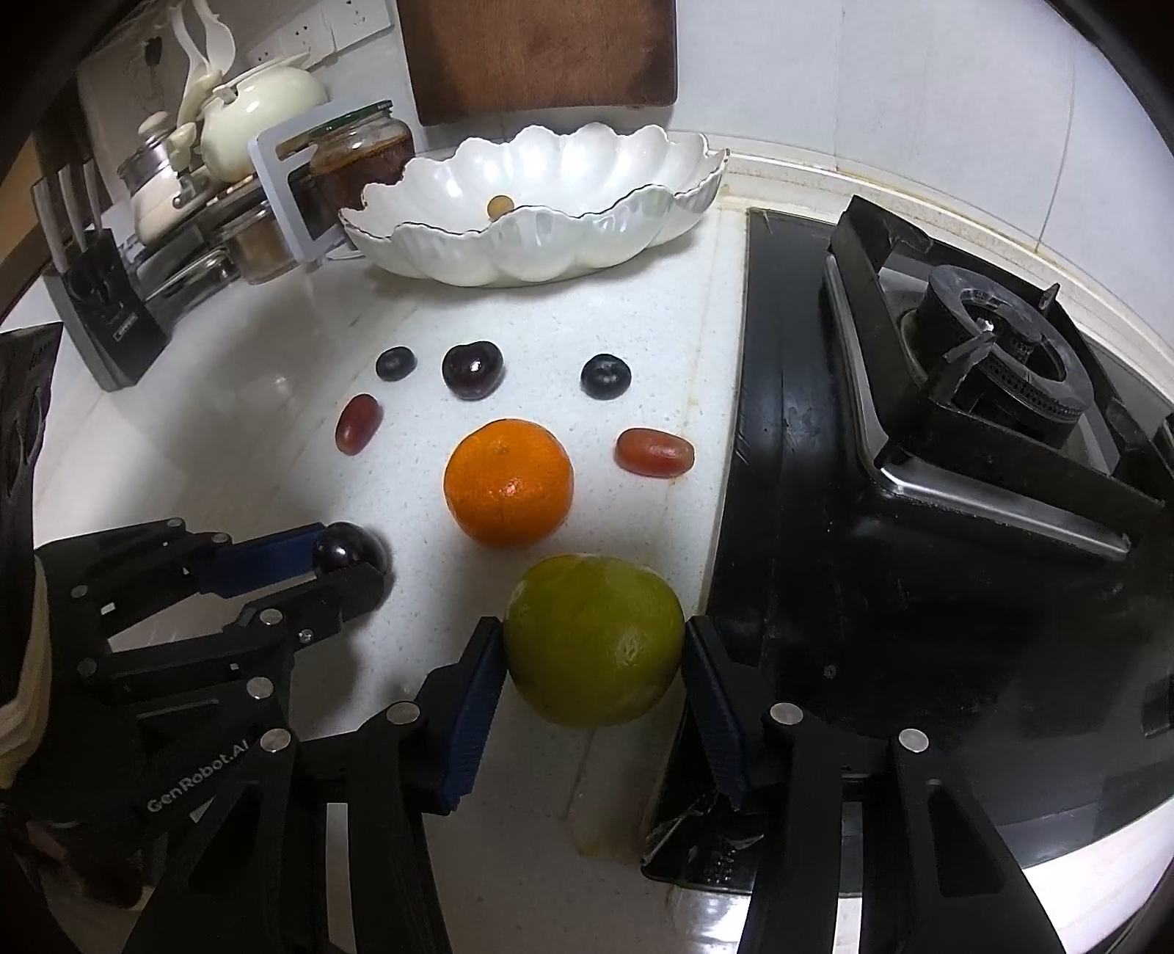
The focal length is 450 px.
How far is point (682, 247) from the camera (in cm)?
28.0
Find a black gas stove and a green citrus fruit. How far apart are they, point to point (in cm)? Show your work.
Black gas stove: at (947, 544), depth ~ 13.9 cm
Green citrus fruit: at (593, 627), depth ~ 10.0 cm
Offset across the image ~ 14.1 cm
Depth offset = 13.9 - 10.0 = 3.9 cm
Straight-line distance = sqrt(offset across the image**2 + depth offset**2) = sqrt(14.1**2 + 3.9**2) = 14.6 cm
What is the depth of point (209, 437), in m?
0.227
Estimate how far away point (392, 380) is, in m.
0.223
